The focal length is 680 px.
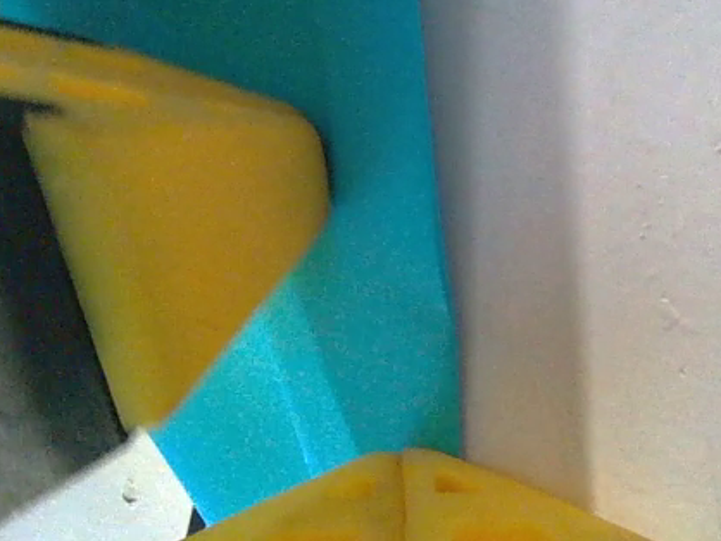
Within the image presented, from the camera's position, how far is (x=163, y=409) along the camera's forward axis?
0.07m

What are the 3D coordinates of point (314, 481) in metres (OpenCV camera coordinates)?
(-0.005, 0.025, 0.083)

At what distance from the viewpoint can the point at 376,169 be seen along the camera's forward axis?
3.16 inches

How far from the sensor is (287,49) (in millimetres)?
85

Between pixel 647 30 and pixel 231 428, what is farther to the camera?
pixel 231 428

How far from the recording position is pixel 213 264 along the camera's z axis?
74 millimetres

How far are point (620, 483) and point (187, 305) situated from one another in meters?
0.05

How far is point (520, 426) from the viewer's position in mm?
77

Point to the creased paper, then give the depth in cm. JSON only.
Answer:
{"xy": [338, 76], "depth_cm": 8.1}

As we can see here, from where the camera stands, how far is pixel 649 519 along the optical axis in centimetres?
7.0

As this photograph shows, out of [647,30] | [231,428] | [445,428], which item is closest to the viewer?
[647,30]

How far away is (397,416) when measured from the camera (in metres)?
0.09

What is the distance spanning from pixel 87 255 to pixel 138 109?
0.047ft

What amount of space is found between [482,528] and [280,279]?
0.117ft

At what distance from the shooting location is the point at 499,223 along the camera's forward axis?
7.4 cm

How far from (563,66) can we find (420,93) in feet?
0.05

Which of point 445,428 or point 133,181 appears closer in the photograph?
point 133,181

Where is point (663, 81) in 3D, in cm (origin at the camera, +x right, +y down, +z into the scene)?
(2.9, -1.8, 6.2)
